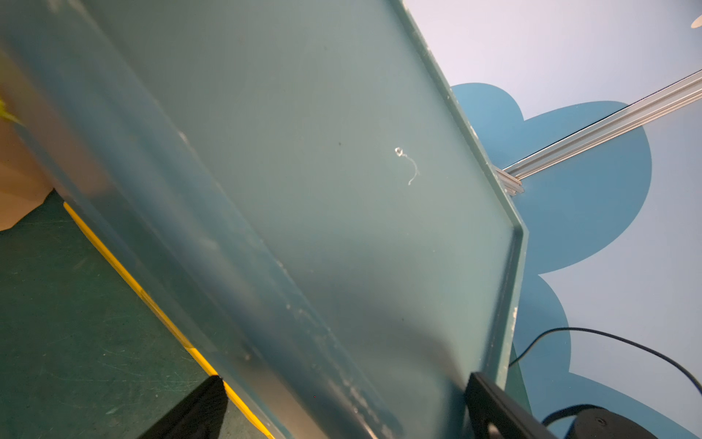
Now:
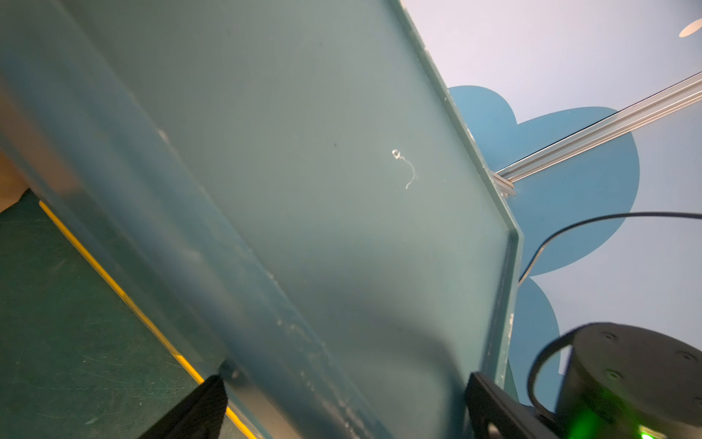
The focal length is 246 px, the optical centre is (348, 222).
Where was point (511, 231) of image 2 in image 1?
[516, 226]
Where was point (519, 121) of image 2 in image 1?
[526, 117]
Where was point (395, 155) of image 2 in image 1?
[398, 152]
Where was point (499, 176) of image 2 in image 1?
[506, 173]
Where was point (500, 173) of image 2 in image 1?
[508, 170]
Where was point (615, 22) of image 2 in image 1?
[624, 15]
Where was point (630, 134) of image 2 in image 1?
[641, 128]
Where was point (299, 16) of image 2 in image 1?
[304, 25]
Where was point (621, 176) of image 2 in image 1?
[633, 171]
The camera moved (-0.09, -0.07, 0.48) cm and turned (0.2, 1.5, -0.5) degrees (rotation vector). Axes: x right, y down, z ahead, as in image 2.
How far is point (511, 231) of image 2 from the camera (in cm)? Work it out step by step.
In image 1: (516, 226)
Lens distortion: small
Corrected for the turn = (516, 226) rotated by (-0.2, -1.5, 0.5) degrees = (507, 228)
Parallax in x = 507 - 511 = -4 px, too small to triangulate
Depth: about 17.8 cm
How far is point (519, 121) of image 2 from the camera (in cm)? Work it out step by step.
In image 1: (526, 117)
Lens distortion: small
Corrected for the turn = (526, 117) rotated by (-0.2, -1.5, 0.5) degrees = (517, 121)
Parallax in x = 517 - 519 = -2 px, too small to triangulate
Depth: about 53.9 cm
